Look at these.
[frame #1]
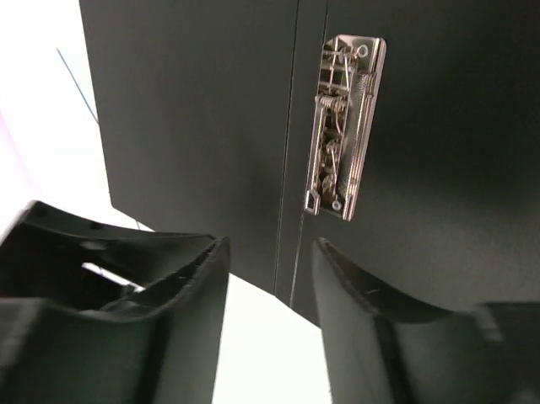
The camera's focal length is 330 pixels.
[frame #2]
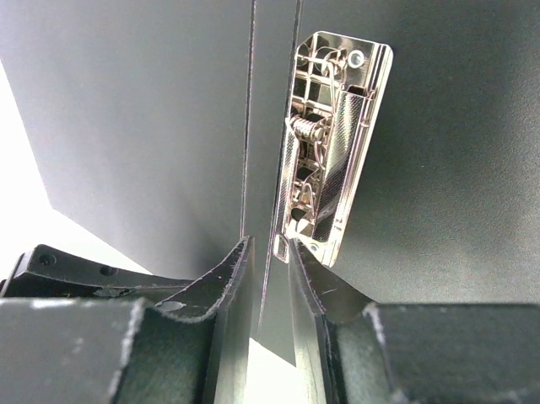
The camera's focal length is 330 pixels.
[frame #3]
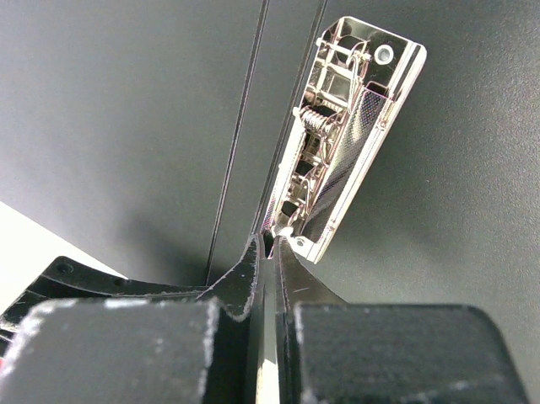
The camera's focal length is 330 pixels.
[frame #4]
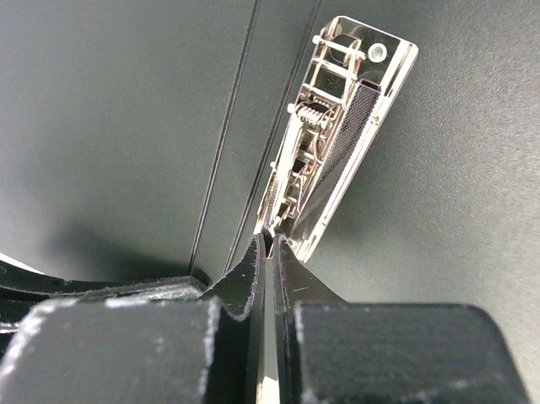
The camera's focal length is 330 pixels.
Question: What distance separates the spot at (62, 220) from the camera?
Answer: 20.0 cm

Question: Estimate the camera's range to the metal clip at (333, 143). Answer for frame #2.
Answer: 12.9 cm

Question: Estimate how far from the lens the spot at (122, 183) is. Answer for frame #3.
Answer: 19.6 cm

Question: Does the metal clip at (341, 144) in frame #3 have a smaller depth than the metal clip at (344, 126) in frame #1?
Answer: Yes

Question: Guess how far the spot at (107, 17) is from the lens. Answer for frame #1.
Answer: 31.6 cm

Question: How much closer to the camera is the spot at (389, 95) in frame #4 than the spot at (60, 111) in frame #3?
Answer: 8.1 cm

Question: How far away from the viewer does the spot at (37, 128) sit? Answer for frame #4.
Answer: 16.9 cm

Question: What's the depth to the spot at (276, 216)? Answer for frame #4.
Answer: 14.0 cm

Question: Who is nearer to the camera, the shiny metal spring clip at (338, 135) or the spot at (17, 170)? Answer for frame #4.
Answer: The shiny metal spring clip at (338, 135)

